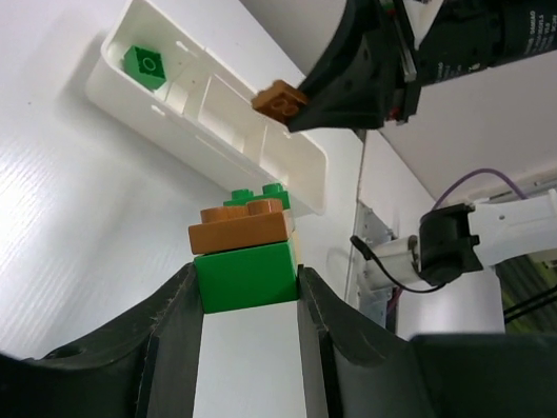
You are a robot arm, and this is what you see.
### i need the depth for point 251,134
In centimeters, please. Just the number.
49.6

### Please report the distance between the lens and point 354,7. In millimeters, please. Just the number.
274

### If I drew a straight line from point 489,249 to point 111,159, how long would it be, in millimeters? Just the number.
416

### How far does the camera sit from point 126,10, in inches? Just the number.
14.0

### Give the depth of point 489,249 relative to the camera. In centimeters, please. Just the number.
47.5

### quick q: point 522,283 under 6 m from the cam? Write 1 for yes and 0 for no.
1

